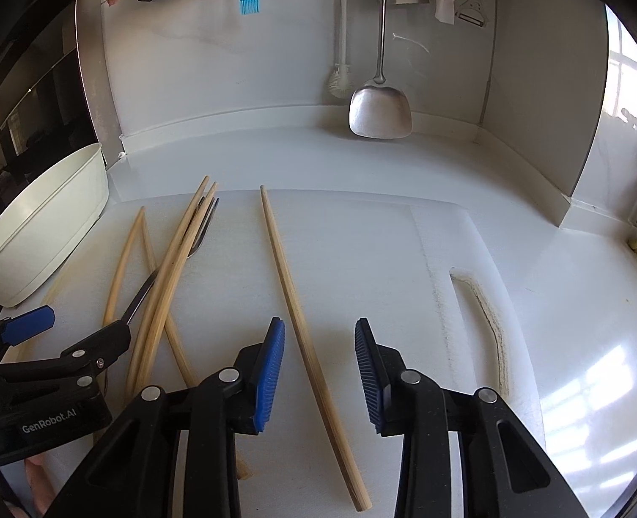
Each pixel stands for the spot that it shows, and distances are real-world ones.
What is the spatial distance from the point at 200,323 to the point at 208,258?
0.05 meters

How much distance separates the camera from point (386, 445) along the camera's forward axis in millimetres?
89

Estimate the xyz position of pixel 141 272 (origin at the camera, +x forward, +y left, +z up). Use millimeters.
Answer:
(160, 131, -9)

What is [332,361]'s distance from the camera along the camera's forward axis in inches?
4.70

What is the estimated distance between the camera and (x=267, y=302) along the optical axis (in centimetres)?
14.4

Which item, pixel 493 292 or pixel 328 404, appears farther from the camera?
pixel 493 292

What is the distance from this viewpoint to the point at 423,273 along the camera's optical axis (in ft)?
0.52

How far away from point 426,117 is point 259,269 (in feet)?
1.37

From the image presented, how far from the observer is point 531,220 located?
0.23 meters

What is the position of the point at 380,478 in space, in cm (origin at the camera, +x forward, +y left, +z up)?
(7.8, -2.6, -9.2)

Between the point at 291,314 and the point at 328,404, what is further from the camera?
the point at 291,314

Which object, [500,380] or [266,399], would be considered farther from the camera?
[500,380]

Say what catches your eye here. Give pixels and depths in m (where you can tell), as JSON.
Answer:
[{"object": "steel spatula", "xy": [381, 105], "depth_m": 0.320}, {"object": "white brush", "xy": [341, 75], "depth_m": 0.346}, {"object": "single chopstick", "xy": [305, 326], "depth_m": 0.133}, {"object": "holder", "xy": [42, 228]}]

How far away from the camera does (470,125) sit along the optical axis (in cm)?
38.6

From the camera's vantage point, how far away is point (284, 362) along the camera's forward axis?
119mm

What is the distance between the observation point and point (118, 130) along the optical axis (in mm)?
386

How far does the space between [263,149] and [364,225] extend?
0.714 ft

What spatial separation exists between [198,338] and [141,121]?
1.700ft
